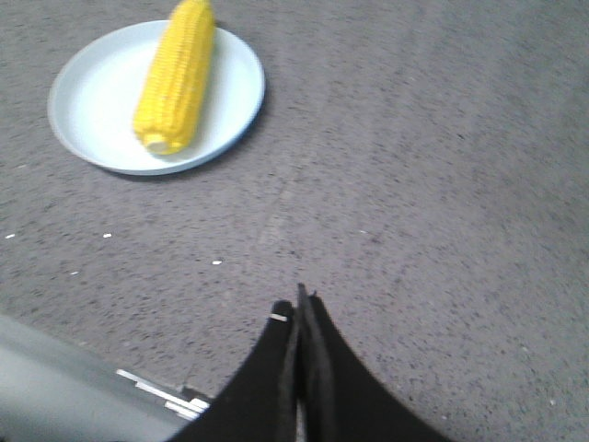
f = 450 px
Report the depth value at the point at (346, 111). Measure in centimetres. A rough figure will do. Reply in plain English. Seen from the camera, the point at (346, 111) lies at a depth of 42 centimetres.
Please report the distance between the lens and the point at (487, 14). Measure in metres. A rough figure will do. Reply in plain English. Along the camera's viewing axis, the point at (487, 14) is 0.49 metres out.
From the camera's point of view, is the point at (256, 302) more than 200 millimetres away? Yes.
